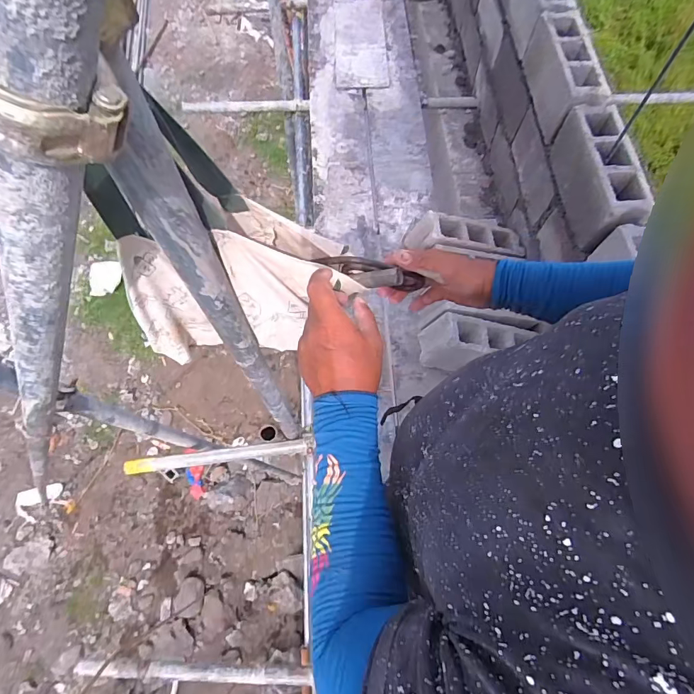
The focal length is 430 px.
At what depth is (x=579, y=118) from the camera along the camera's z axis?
1.281 meters

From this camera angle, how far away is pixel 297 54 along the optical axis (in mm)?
2137

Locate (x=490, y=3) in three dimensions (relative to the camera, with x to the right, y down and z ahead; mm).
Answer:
(615, -1470, 1836)

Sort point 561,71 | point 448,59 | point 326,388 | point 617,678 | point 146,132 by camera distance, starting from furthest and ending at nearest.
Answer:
1. point 448,59
2. point 561,71
3. point 326,388
4. point 146,132
5. point 617,678

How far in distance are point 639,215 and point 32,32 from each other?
52.65 inches

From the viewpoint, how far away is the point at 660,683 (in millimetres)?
134

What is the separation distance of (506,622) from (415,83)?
8.039 ft

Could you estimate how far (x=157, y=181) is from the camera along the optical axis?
32.8 cm

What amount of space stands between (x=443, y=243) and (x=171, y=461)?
120.0 centimetres

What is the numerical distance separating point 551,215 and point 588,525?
147.4 centimetres

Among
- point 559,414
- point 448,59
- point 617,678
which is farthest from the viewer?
point 448,59

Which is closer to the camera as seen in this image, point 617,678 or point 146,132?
point 617,678

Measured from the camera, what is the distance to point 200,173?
421mm

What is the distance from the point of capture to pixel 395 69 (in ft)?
6.970

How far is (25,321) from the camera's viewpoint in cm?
38.4

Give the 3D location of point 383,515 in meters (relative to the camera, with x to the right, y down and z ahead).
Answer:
(0.033, 0.153, 0.388)

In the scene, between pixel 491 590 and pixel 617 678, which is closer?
pixel 617 678

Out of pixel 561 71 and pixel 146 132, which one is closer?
pixel 146 132

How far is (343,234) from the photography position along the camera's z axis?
68.48 inches

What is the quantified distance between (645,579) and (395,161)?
1.980 m

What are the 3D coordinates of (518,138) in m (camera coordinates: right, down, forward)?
(0.652, -0.795, 1.633)

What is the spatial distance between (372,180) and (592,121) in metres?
0.833

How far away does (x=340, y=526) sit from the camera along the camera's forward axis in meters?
0.374
